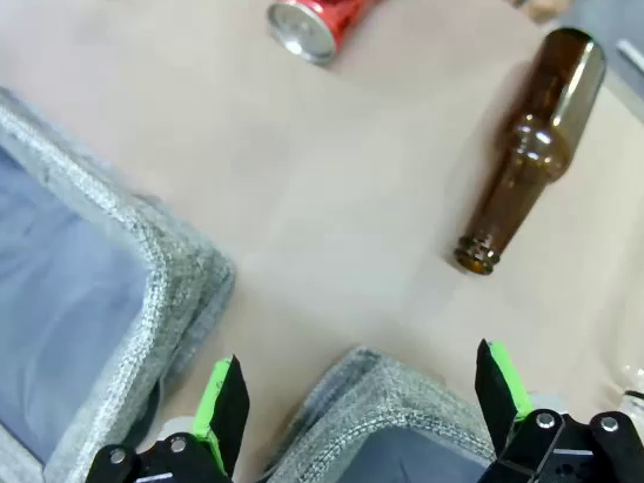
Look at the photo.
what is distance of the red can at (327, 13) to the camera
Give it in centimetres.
25.1
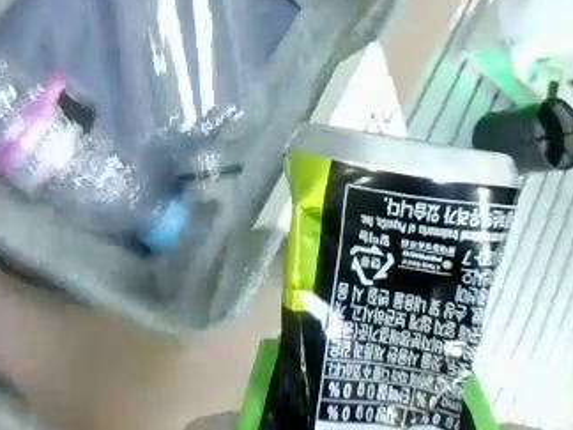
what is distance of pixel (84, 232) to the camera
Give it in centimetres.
39.2
